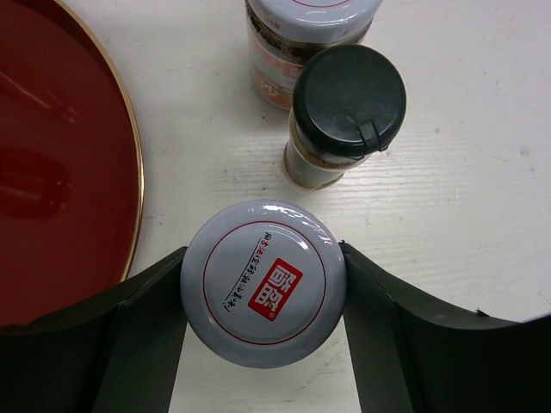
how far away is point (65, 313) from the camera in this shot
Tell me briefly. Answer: The depth of point (65, 313) is 79 millimeters.
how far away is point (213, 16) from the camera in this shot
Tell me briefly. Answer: The depth of point (213, 16) is 228 millimeters.
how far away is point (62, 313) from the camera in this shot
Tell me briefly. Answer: The depth of point (62, 313) is 79 millimeters.
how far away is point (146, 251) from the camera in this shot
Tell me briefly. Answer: The depth of point (146, 251) is 215 millimeters.
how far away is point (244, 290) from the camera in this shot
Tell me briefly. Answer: The depth of point (244, 290) is 113 millimeters.
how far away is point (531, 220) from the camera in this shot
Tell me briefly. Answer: The depth of point (531, 220) is 223 millimeters.
